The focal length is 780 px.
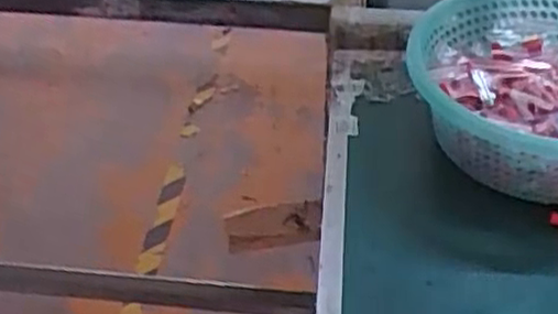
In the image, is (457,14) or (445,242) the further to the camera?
(457,14)

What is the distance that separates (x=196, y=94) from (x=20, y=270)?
30.64 inches

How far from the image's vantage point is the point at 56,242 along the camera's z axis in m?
1.851

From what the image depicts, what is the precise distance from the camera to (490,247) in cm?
68.4

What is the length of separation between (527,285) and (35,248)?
144.1cm

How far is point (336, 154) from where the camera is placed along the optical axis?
31.60 inches

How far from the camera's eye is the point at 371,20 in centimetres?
94.0

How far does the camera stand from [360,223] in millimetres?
728

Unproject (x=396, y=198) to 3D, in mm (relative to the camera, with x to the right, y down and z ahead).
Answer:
(115, 41, 759)

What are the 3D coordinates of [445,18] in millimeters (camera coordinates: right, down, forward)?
(181, -151, 836)

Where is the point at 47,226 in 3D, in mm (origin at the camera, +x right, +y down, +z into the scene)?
(-544, 162, 1876)

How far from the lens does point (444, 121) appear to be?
2.289 ft

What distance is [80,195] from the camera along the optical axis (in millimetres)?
1907

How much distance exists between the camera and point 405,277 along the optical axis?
2.187 feet

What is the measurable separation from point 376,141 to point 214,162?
1137 mm

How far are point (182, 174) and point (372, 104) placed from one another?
1057mm

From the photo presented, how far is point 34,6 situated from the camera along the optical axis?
103.2 centimetres

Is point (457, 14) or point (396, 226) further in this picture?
point (457, 14)

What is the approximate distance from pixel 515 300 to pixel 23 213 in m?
1.514

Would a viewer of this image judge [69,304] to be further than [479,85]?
Yes

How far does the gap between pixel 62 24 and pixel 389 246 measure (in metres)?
1.619

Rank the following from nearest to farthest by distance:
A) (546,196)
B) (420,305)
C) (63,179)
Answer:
(420,305) < (546,196) < (63,179)

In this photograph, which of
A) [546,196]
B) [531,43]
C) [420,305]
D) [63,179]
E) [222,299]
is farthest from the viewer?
[63,179]
